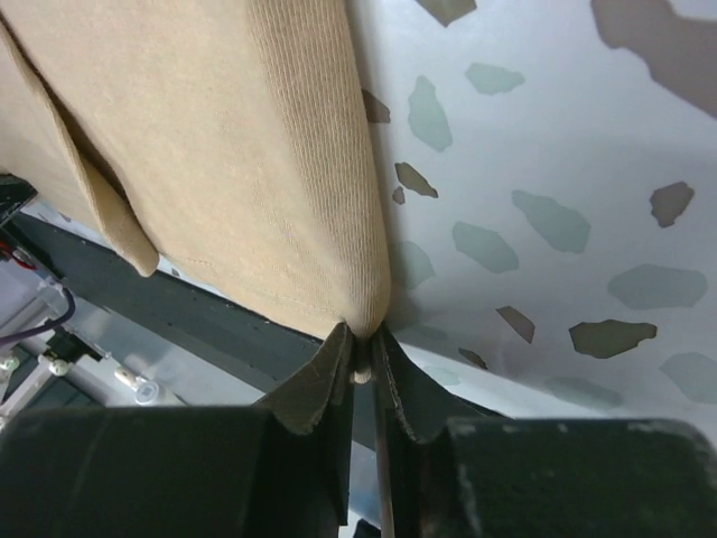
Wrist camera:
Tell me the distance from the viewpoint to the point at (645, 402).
Its depth is about 10.5 cm.
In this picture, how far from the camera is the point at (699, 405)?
9.6 cm from the camera.
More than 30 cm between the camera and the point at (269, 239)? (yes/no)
No.
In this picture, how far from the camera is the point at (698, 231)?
Roughly 6.6 cm.
